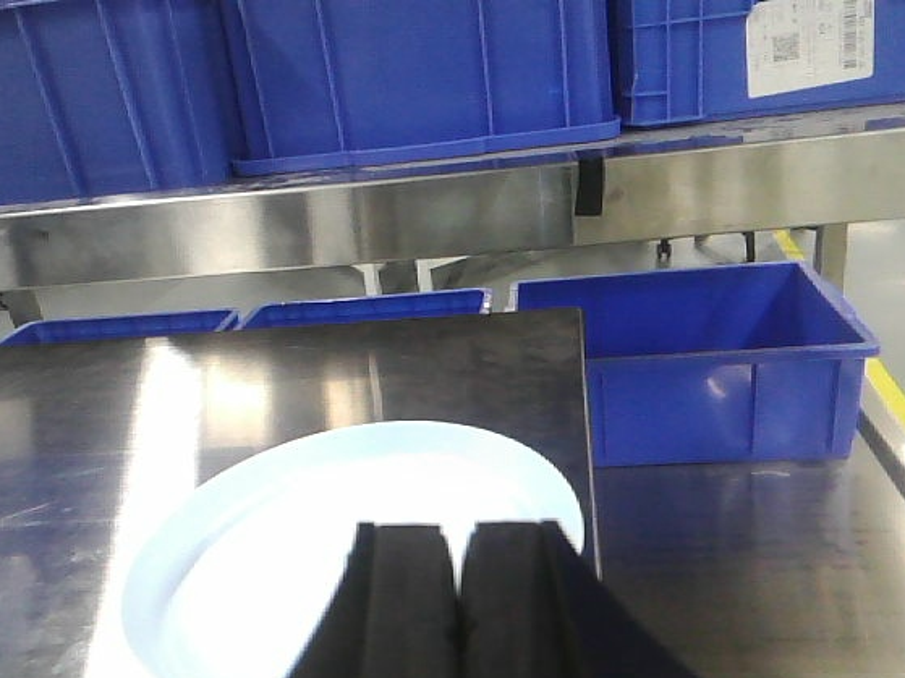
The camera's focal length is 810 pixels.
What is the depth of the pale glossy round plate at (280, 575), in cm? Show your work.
True span ≈ 18.0 cm
Opposite edges: (137, 654), (521, 445)
Span in the image = sqrt((521 - 137)^2 + (654 - 445)^2) = 437 px
Depth = focal length * true span / span in the image = 810 * 18.0 / 437 = 33.4 cm
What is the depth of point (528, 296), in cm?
127.7
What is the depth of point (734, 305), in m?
1.252
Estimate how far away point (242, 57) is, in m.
0.728
